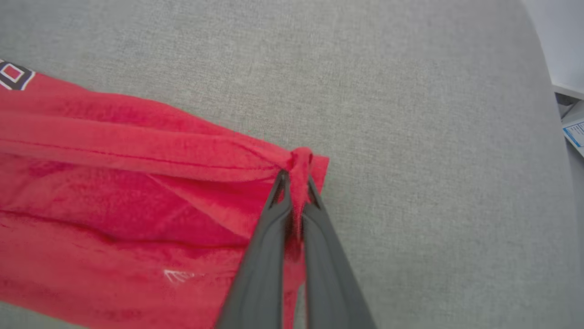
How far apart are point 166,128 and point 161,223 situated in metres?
0.065

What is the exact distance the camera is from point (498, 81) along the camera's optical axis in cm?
21.1

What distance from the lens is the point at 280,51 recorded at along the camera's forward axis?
0.191 m

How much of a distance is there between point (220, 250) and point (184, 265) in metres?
0.025

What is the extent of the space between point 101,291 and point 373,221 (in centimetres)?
19.1

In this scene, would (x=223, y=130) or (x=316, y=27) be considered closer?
(x=223, y=130)

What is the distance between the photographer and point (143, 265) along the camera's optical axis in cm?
14.2

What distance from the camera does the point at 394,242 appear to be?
0.531 ft

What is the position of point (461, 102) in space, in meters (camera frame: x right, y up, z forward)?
(0.153, 0.053, 0.197)

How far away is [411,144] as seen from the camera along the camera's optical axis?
18.1 centimetres

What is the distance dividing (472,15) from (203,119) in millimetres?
303

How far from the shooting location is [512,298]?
0.162 m

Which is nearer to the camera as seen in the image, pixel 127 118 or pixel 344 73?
pixel 127 118

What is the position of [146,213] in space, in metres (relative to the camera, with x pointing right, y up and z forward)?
(-0.099, -0.035, 0.151)

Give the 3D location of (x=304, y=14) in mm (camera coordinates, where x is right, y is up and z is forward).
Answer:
(12, 136, 206)

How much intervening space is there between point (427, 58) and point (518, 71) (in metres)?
0.110

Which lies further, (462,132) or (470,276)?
(462,132)

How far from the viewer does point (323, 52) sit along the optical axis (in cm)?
19.5

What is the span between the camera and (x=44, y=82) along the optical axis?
0.546 ft

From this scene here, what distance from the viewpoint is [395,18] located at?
21.7 centimetres

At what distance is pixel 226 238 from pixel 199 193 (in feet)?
0.116
